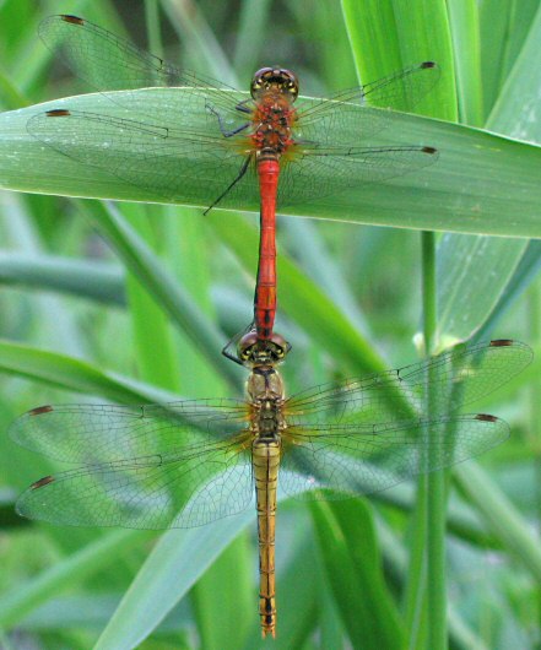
Q1. Give me the range from the camera to the dragonfly @ (264,447). Measure in millimetres. Format: JSON
A1. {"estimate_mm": 152}

Q2. What's the range from the camera to the red dragonfly @ (227,136), in millimetres? Format: JSON
A2. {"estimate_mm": 143}

Q3. How much further from the lens than the point at (441,362) is the point at (292,277), in millimetres? Format: JSON
A3. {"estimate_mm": 21}

Q4. Camera distance of the mating dragonfly pair @ (265,423), in millimetres? Format: JSON
A4. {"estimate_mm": 154}

Q5. How far is the point at (187,110) from where the picture was taken, in millimetres? Format: JSON
A5. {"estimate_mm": 135}

